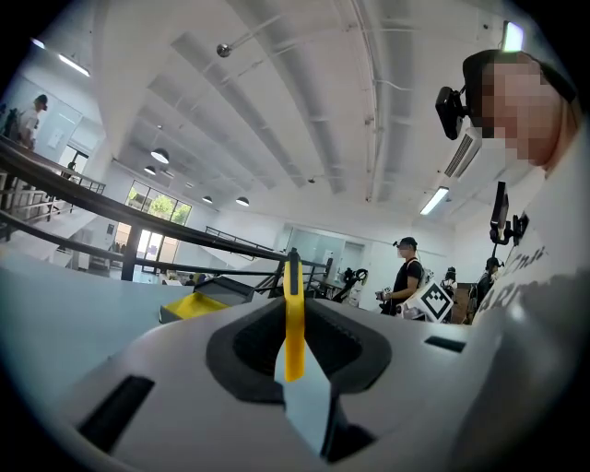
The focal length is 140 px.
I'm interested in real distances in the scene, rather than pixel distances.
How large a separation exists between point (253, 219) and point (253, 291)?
572.3cm

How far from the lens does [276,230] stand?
18.291 feet

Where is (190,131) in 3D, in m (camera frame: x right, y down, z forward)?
(-3.038, -2.998, 2.941)

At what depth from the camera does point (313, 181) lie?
11.027ft

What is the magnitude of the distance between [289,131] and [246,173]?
110.00 inches

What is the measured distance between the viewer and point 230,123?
2.89 m

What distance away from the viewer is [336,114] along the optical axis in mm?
2063

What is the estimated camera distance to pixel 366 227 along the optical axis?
4.32 metres

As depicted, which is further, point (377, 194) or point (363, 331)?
point (377, 194)

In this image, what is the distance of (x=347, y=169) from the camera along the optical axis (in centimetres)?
352.0

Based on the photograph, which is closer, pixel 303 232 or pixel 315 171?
pixel 315 171

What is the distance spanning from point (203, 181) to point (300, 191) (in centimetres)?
448.7

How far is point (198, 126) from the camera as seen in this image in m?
2.74

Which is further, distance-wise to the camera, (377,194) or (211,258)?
(211,258)

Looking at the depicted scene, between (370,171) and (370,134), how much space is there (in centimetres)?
122.0

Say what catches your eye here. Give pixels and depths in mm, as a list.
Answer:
- box (207, 299): 494 mm

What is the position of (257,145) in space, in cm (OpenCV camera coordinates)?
(-107.0, -257.7, 357.5)

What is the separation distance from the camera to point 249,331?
7.0 centimetres
